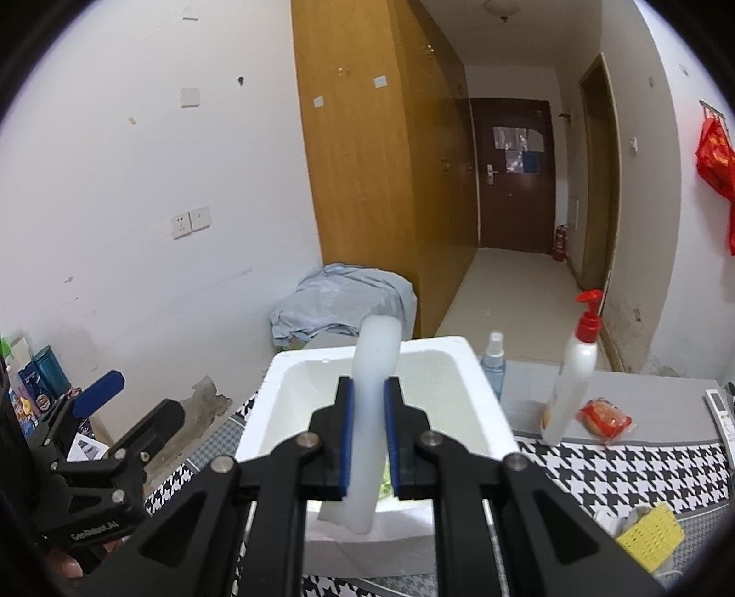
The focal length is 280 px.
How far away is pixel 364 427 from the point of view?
122mm

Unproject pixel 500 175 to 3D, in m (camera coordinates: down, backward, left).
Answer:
(-1.730, -2.973, -1.671)

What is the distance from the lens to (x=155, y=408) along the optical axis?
0.110 metres

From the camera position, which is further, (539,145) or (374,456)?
(539,145)

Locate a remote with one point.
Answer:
(721,409)

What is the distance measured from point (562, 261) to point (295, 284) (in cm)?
315.5

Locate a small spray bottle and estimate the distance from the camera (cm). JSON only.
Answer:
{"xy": [494, 368], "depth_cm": 31.4}

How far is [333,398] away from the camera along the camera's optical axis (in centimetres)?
26.3

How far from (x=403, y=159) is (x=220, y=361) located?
1227 millimetres

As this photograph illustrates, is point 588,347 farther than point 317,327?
No

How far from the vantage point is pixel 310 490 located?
6.5 centimetres

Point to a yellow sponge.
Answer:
(653,533)

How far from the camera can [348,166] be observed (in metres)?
1.292

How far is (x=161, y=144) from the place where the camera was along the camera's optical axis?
673mm

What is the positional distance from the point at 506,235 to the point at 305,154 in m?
2.909

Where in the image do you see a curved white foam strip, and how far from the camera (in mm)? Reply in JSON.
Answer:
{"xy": [375, 358], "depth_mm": 134}

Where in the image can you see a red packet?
(604, 420)

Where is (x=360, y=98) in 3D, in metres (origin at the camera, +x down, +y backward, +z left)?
(-1.039, -1.077, 0.038)

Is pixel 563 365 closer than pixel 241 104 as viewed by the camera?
Yes

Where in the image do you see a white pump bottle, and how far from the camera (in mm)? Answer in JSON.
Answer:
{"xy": [574, 377], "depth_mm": 232}

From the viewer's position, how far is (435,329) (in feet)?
6.181

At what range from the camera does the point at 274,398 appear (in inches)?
8.03

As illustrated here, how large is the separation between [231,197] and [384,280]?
825mm
